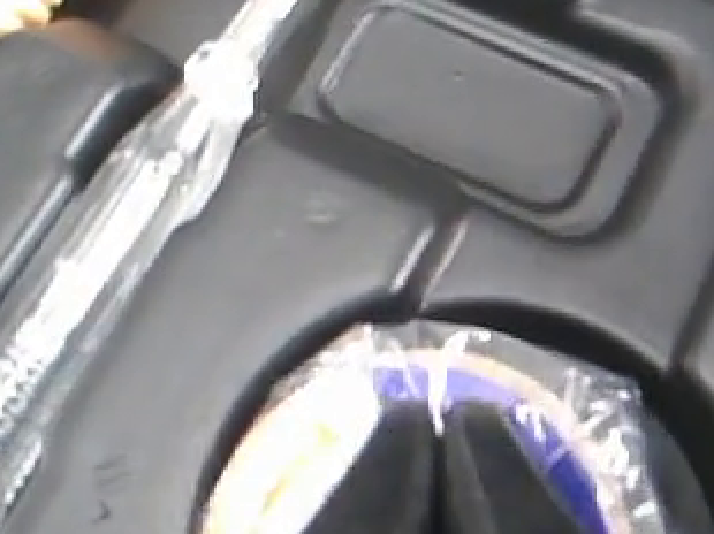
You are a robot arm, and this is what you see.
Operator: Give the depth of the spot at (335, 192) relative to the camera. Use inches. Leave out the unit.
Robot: 5.7
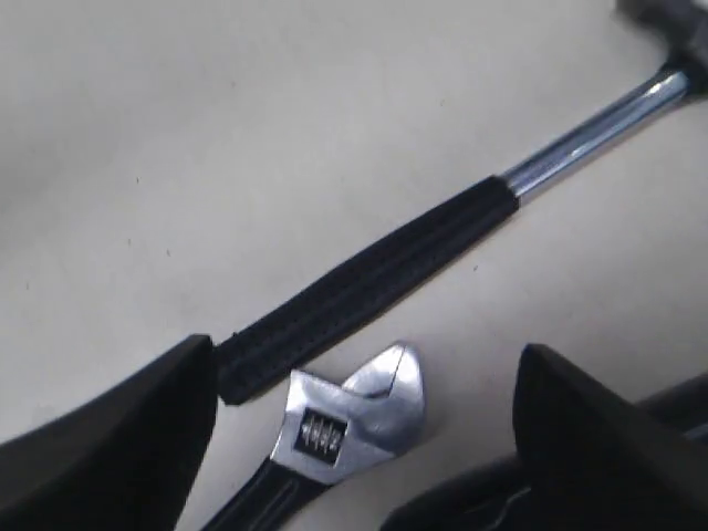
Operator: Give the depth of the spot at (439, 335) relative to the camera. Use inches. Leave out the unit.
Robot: 8.3
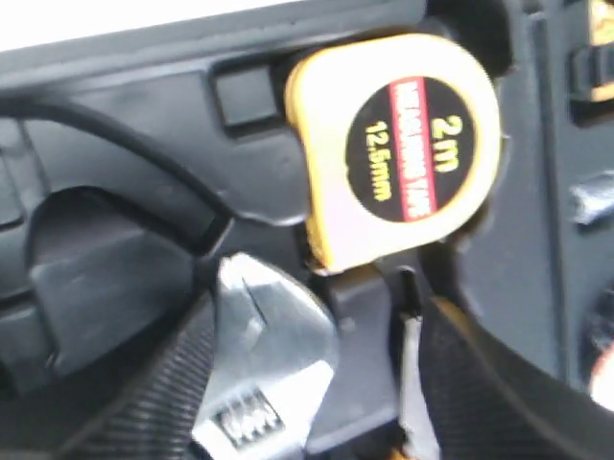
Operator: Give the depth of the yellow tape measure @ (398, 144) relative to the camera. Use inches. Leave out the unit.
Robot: 5.4
